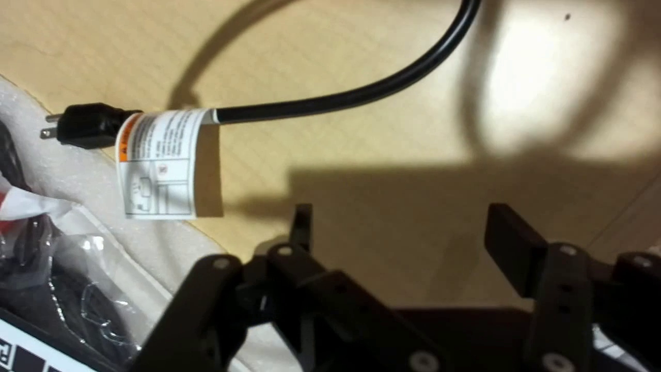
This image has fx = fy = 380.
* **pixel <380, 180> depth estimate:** 185 millimetres
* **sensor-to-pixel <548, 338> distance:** 75 millimetres
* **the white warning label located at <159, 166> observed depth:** 185 millimetres
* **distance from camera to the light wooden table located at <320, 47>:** 188 millimetres
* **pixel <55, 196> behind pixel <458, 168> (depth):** 62 millimetres
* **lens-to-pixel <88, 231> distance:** 225 millimetres
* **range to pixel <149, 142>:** 188 millimetres
